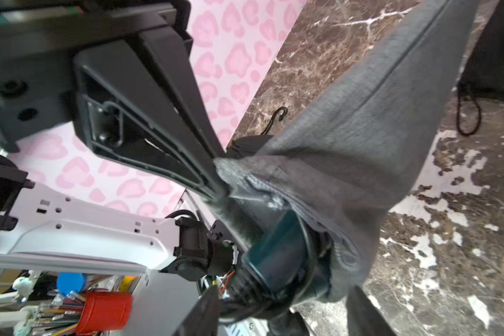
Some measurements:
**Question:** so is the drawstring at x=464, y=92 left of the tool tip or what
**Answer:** No

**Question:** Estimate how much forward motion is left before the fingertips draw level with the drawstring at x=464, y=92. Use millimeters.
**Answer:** Roughly 270mm

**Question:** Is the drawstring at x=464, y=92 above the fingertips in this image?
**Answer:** Yes

